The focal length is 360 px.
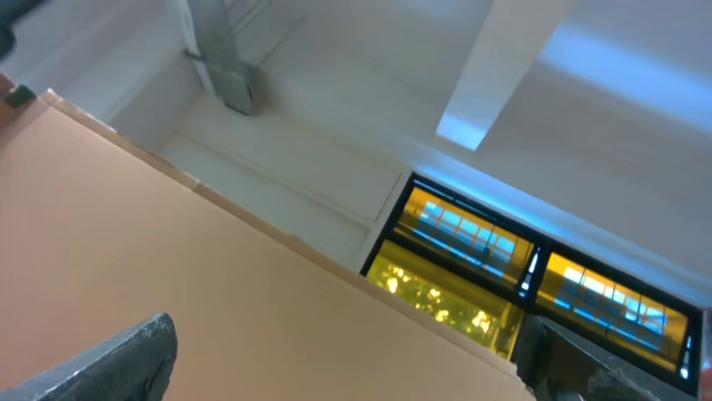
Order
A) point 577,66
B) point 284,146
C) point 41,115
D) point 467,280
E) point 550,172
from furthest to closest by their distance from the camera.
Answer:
point 284,146
point 467,280
point 550,172
point 577,66
point 41,115

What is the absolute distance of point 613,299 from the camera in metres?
2.56

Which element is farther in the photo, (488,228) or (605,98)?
(488,228)

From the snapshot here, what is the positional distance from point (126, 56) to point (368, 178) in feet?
6.39

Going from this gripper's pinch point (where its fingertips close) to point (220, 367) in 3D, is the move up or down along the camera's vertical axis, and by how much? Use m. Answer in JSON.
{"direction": "down", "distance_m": 0.335}

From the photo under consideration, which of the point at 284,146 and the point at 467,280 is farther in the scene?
the point at 284,146

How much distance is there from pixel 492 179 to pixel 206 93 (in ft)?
7.74

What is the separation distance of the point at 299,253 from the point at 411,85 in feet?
6.44

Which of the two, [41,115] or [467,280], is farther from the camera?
[467,280]

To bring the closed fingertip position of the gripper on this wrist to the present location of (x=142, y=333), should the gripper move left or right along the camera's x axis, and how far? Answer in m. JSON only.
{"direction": "left", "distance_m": 0.047}

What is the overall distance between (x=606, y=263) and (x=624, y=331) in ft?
1.53

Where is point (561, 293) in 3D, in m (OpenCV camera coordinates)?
(1.486, 0.668, 2.546)

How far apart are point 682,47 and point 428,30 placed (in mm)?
1224

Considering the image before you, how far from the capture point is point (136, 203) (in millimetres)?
911

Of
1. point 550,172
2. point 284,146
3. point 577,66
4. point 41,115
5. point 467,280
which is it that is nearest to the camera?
point 41,115

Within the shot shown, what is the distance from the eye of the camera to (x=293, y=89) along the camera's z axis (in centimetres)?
270.7

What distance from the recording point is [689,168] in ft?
6.61

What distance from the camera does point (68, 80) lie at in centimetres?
237.0

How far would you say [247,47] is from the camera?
2.66 meters

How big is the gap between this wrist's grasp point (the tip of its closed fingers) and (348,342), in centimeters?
80.7

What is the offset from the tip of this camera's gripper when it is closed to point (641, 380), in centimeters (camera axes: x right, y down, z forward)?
(5.0, -0.3, -3.3)

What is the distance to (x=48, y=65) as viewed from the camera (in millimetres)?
2245

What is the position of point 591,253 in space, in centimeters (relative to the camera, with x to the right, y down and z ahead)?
(174.0, 39.2, 260.4)

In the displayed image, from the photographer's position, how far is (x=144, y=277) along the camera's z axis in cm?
84.3

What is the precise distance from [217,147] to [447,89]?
176.7 cm

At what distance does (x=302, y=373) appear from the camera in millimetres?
805

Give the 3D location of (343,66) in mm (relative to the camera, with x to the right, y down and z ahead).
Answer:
(-67, -996, 2698)
